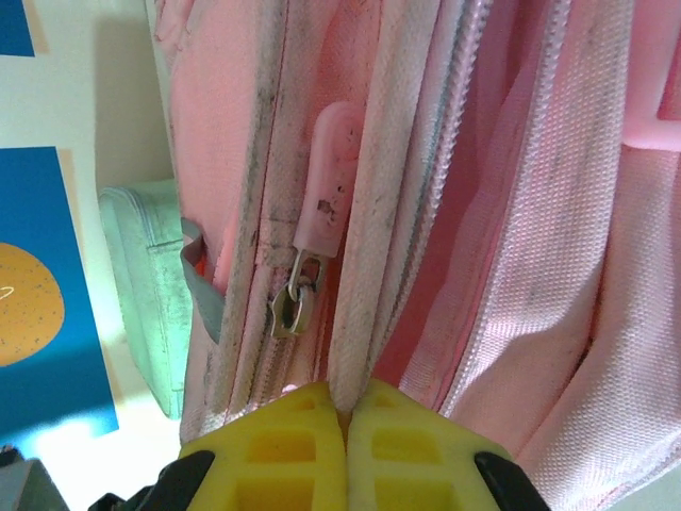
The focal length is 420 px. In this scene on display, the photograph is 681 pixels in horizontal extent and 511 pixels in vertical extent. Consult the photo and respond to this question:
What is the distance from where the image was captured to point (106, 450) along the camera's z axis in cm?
62.5

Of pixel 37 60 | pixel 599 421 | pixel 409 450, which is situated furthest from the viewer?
pixel 37 60

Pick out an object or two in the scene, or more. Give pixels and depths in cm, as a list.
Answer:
- metal slider (289, 309): 9.4 cm
- pink backpack (511, 266): 8.9 cm

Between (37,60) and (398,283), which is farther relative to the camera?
(37,60)

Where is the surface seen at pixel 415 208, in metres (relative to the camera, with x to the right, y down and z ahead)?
(0.014, -0.008, 0.075)

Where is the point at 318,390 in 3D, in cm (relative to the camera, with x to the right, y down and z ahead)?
(-0.4, 2.8, 8.6)

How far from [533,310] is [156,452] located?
74.1cm

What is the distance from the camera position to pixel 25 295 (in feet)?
1.774

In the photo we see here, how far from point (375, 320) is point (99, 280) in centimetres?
61.9

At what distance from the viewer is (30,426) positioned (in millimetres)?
563

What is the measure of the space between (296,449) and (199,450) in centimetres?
1.5

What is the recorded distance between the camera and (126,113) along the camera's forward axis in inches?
23.04

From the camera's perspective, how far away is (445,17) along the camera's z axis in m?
0.067

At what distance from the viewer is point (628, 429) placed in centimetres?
9.3

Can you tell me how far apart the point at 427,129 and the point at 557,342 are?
2.34 inches

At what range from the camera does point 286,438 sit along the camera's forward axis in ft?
0.230

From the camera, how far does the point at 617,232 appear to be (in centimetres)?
8.7

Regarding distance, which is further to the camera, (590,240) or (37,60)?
(37,60)
